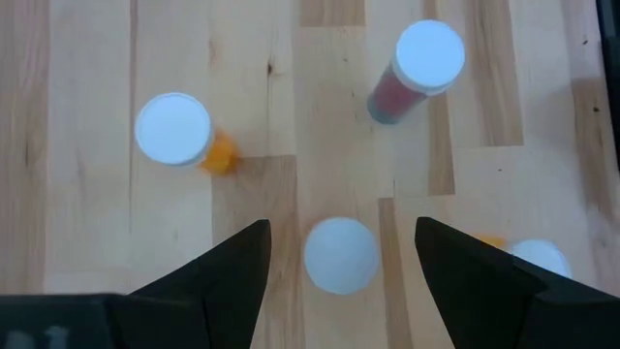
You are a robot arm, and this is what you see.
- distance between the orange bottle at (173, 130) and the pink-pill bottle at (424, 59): 9 centimeters
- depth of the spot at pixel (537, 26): 18 centimeters
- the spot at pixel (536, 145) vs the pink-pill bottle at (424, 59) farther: the spot at pixel (536, 145)
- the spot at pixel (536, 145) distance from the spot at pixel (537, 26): 7 centimeters
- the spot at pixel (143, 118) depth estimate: 11 centimeters
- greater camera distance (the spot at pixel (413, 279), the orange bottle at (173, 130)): the spot at pixel (413, 279)
